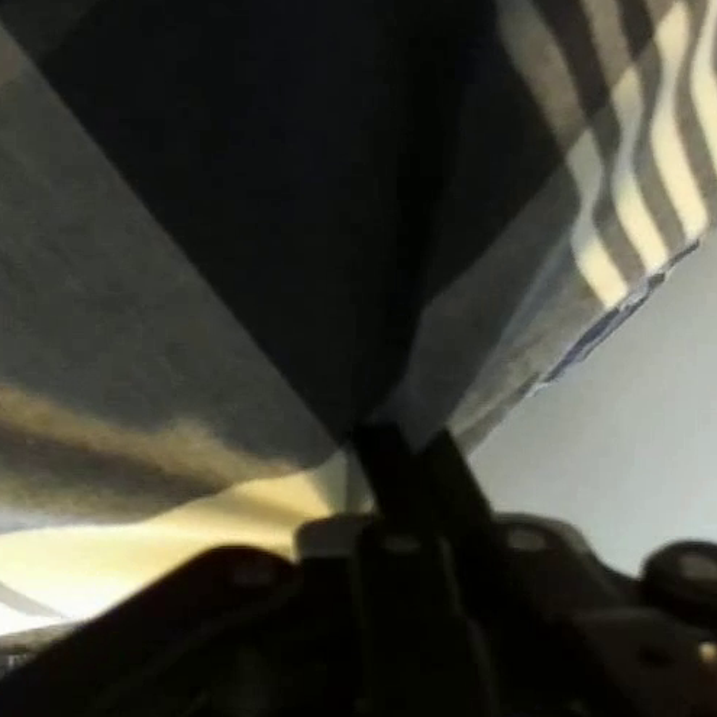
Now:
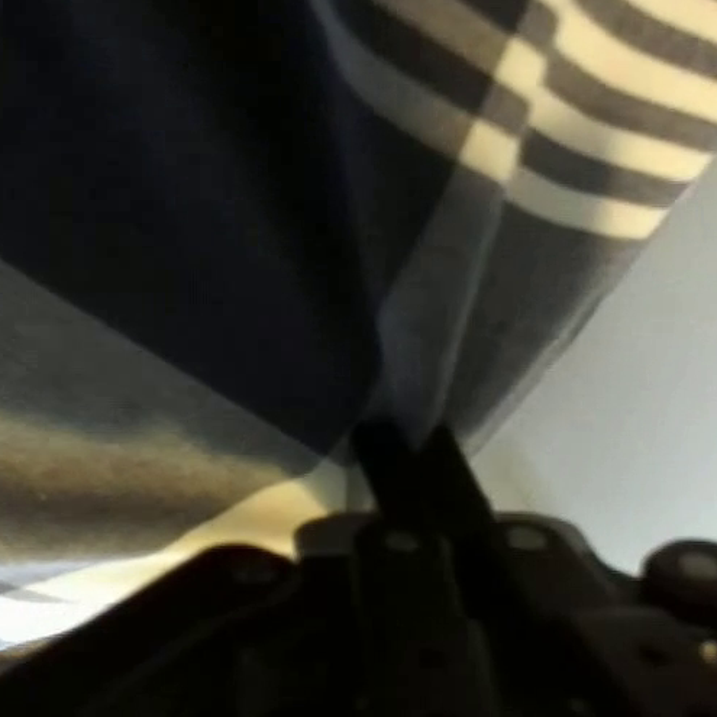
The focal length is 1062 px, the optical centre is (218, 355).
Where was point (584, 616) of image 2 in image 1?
on the gripper
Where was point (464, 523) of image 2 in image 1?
on the gripper
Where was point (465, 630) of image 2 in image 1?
on the gripper
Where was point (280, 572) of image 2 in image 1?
on the gripper
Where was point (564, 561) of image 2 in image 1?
on the gripper
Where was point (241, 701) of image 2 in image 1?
on the gripper
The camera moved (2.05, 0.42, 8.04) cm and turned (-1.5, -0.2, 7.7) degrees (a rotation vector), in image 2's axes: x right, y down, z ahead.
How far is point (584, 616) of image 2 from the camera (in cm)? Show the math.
Match in image 1: it moves with the camera, so can't triangulate
Depth ~ 10.5 cm
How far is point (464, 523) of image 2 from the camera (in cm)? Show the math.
Match in image 1: it moves with the camera, so can't triangulate
Depth ~ 13.5 cm
